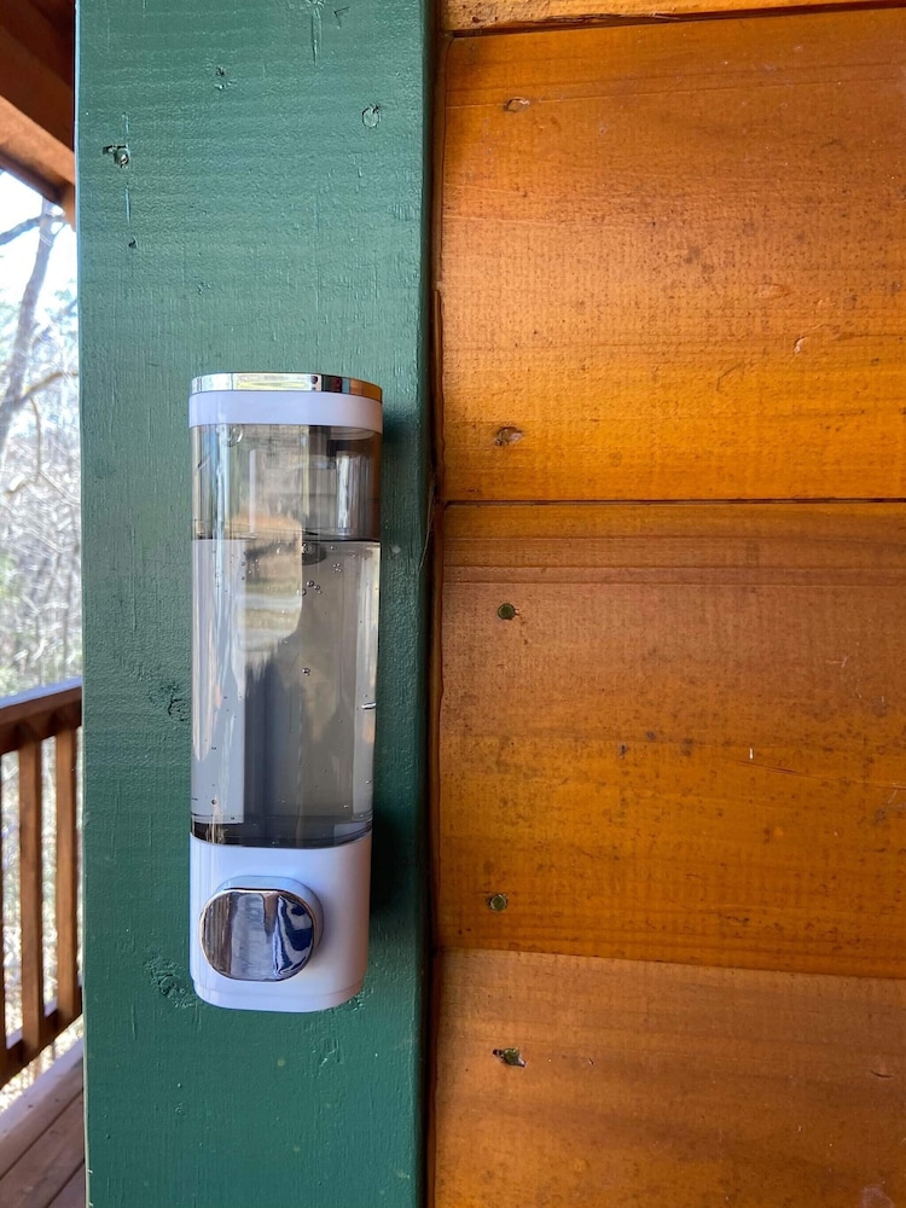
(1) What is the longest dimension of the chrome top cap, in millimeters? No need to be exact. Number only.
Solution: 59
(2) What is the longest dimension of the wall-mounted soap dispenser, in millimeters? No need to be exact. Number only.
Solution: 208
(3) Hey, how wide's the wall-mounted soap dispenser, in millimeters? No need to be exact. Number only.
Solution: 59
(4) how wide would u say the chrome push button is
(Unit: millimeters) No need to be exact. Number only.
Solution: 39
